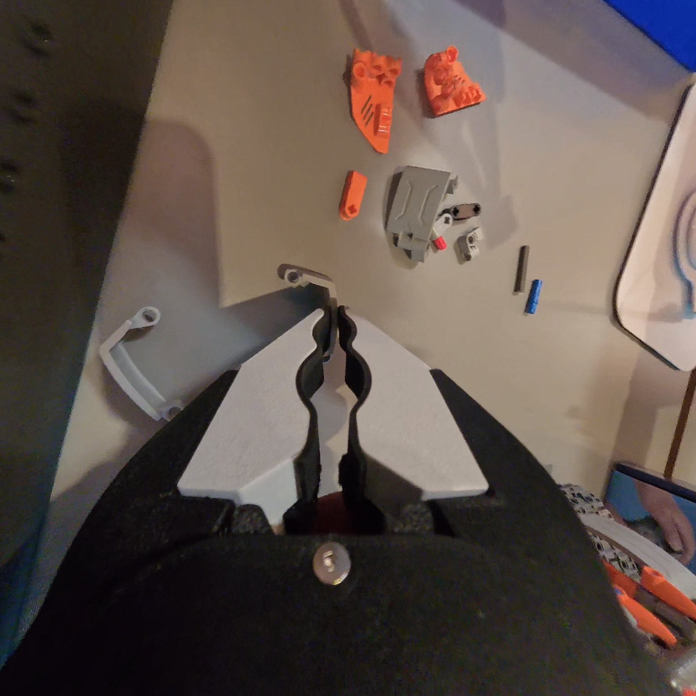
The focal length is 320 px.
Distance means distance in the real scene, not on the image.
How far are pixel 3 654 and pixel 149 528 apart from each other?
0.144 meters

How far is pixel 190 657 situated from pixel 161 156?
158 millimetres

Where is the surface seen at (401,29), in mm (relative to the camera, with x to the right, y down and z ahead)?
(28, -166, 165)

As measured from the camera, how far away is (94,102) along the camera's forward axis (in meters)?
0.104

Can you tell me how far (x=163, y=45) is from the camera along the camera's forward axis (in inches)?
4.85

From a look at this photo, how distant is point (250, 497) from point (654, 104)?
399 millimetres

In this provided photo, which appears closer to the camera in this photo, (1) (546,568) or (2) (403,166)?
(1) (546,568)

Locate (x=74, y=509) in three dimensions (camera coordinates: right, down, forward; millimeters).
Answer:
(-114, 67, 131)

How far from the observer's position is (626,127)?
252 mm

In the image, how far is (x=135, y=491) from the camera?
0.202 ft

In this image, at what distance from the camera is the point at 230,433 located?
0.074 metres

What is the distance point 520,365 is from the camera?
236 millimetres

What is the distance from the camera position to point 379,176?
171mm

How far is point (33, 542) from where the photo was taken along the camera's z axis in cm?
12.1

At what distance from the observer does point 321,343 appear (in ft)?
0.411

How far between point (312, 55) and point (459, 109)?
8.9cm

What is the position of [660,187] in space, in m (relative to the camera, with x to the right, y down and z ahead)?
(0.258, -0.133, 0.274)

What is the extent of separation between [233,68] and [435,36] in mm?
115

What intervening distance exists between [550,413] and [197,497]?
0.271 metres

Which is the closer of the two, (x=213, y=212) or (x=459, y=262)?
(x=213, y=212)

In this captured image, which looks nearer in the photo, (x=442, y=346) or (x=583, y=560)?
(x=583, y=560)

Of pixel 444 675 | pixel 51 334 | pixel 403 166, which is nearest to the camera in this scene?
pixel 444 675

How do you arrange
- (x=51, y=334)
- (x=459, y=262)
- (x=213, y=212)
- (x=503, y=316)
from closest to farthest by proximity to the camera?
1. (x=51, y=334)
2. (x=213, y=212)
3. (x=459, y=262)
4. (x=503, y=316)
